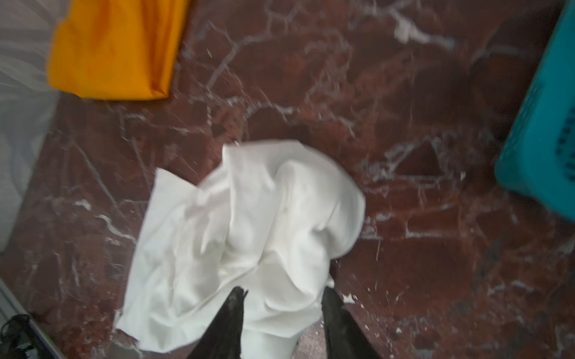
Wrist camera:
Prompt: Checking: how far is point [433, 100] from my camera right now?
a. 17.8 inches b. 8.6 inches
Response: b.

Prompt: Checking: how far is point [158, 161] from my camera right now?
a. 49.2 inches b. 13.3 inches c. 25.6 inches
Response: b.

Prompt: Checking: how far is point [467, 150] from my camera right now?
a. 16.9 inches b. 8.0 inches
Response: b.

Prompt: Checking: how far is point [515, 246] from my camera right now?
a. 7.2 inches b. 15.3 inches
Response: a.

Prompt: Checking: how far is point [148, 35] from my camera right now?
a. 28.4 inches b. 13.1 inches c. 6.0 inches
Response: b.

Prompt: Checking: how far is point [407, 199] from my camera right now?
a. 8.4 inches b. 25.9 inches c. 12.3 inches d. 17.8 inches
Response: a.

